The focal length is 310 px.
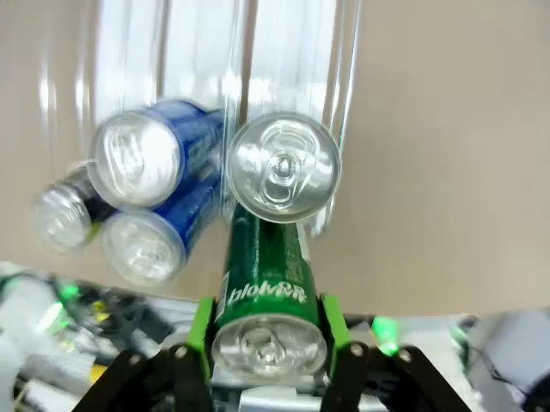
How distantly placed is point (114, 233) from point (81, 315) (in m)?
0.53

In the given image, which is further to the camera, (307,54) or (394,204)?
(394,204)

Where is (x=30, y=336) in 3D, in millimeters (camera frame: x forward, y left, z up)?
(437, 473, -238)

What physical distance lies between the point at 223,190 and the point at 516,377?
191.9cm

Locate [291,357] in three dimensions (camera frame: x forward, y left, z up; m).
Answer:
(0.114, -0.006, -0.057)

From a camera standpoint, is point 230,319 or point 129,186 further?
point 129,186

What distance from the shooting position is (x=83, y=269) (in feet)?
1.13

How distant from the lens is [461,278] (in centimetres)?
33.1

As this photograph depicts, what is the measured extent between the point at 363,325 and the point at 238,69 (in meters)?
0.46

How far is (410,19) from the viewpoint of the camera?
222 millimetres

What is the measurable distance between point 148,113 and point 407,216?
0.26m

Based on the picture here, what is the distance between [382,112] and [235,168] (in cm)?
18.0

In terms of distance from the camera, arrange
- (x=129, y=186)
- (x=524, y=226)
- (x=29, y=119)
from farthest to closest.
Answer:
(x=524, y=226)
(x=29, y=119)
(x=129, y=186)

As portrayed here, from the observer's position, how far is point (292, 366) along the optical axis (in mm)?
115

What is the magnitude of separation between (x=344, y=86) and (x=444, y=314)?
309mm

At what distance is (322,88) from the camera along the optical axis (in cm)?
24.8

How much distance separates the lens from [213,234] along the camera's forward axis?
12.45 inches

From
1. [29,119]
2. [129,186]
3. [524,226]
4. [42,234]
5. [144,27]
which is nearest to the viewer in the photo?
[129,186]

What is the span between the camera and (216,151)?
0.25 m

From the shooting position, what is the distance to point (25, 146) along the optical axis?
278 millimetres

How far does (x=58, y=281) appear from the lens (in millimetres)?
518

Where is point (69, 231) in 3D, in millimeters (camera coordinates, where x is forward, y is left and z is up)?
(177, 138, -12)
